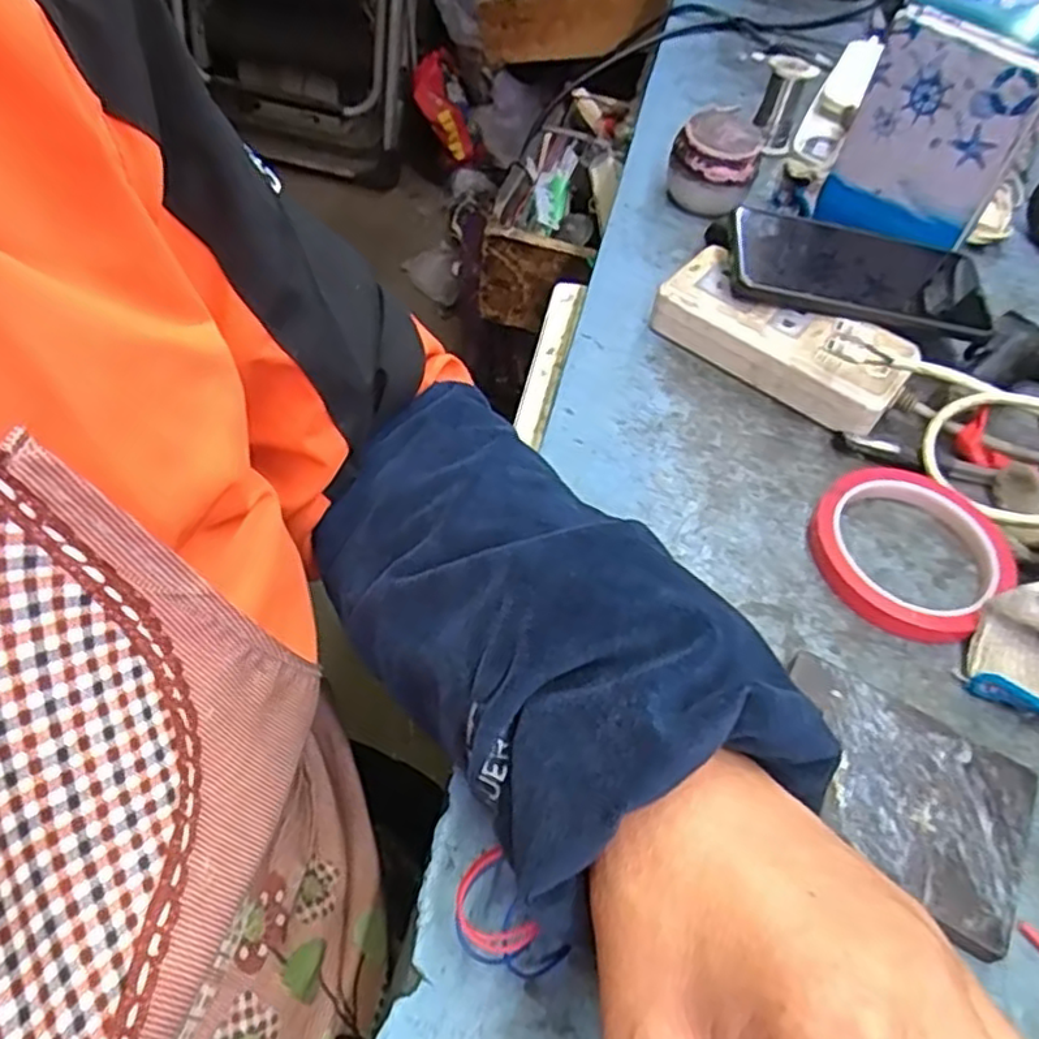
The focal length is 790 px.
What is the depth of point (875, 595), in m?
0.39
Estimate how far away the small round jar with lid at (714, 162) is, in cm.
56.7
